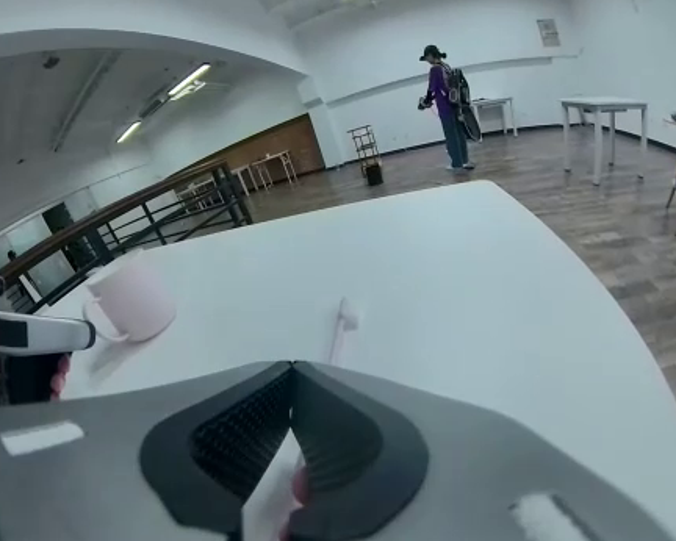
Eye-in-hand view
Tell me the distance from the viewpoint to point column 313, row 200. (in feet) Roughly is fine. 11
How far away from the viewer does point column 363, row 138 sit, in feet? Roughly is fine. 14
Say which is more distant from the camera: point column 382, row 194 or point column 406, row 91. point column 406, row 91
